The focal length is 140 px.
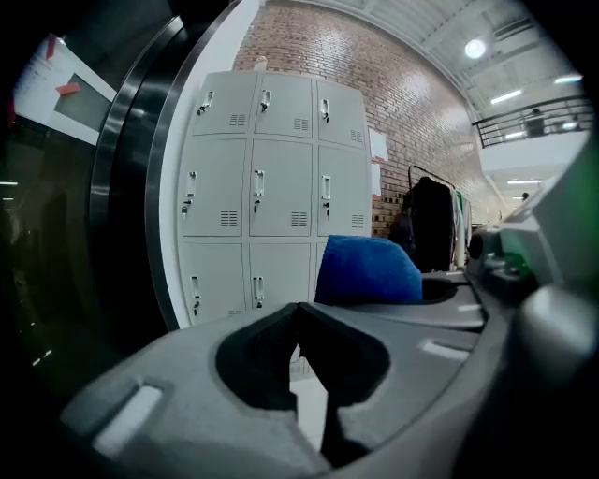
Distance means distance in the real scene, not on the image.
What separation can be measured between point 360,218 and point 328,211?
0.584 feet

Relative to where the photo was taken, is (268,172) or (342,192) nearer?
(268,172)

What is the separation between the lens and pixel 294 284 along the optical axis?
2.055 feet

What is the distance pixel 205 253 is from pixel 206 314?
0.314m

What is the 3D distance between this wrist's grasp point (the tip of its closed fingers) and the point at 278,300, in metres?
0.576

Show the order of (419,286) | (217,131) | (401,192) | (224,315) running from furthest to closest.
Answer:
(401,192) → (224,315) → (217,131) → (419,286)

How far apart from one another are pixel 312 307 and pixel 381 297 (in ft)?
0.165

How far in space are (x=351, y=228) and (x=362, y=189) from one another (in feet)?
0.678

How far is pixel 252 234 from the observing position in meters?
0.572

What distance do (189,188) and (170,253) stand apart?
293 mm

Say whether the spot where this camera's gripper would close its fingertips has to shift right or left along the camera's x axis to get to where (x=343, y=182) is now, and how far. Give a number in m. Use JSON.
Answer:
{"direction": "right", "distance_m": 0.196}

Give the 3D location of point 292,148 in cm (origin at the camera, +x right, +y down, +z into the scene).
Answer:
(-3.2, -39.5, 56.4)

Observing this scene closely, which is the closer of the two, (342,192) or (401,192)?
(342,192)

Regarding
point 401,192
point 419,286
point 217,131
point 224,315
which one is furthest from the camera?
point 401,192

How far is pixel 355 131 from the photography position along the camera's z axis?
2.000ft

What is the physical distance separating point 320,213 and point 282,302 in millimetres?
448

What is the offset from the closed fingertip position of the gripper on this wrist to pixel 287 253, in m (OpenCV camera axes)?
(-0.059, 0.015, 0.497)

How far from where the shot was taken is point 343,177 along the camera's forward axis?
2.042 feet

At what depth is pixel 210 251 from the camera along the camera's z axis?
1.783 feet

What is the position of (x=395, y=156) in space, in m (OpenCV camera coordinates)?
(0.948, -0.800, 1.130)

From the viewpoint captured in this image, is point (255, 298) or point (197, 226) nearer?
point (197, 226)

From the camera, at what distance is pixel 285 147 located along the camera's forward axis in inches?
22.00

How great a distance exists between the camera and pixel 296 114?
21.51 inches

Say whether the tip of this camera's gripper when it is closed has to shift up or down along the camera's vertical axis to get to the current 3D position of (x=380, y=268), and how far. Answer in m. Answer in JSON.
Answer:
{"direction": "up", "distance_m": 0.031}

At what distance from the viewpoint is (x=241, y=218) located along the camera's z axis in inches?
21.93

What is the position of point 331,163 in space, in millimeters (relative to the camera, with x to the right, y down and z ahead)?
(149, -345, 605)

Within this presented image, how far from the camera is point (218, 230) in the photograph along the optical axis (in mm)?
543
